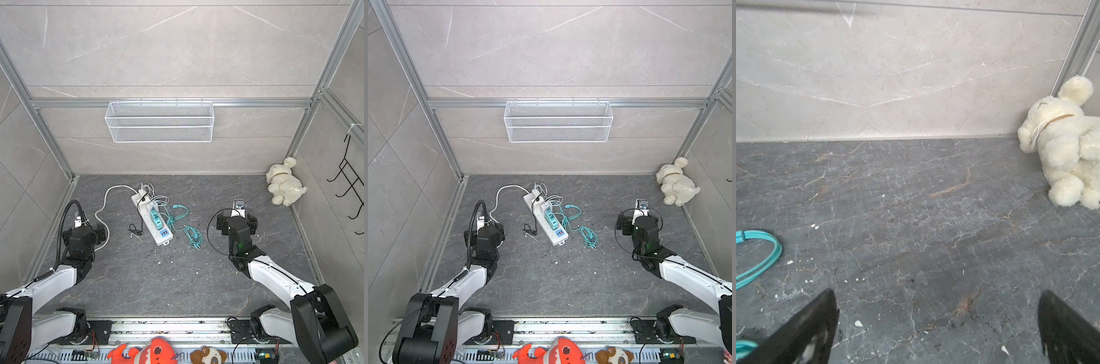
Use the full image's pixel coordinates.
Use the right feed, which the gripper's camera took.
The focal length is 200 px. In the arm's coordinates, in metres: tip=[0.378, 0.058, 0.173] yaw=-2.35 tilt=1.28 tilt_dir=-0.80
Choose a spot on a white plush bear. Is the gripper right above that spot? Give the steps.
White plush bear: at (1086, 148)
Where the gripper would land: (926, 361)
Gap right in the picture ~ 0.228 m
Gap up in the picture ~ 0.218 m
Picture right, in the arm's axes = (cos(yaw), sin(yaw)) = (cos(-2.35), sin(-2.35)) = (-0.703, -0.711)
Picture up, in the arm's axes = (-sin(yaw), cos(yaw)) = (0.711, -0.703)
Move = gap right * picture right + gap up * picture up = 0.228 * (-0.703, -0.711) + 0.218 * (0.711, -0.703) = (-0.005, -0.315) m
Target = tip + move = (0.378, 0.058) + (-0.005, -0.315) = (0.373, -0.257) m
Length of the move = sqrt((-0.005)**2 + (-0.315)**2) = 0.315 m
Lined up (within 0.02 m)? 0.315 >= 0.02, so no
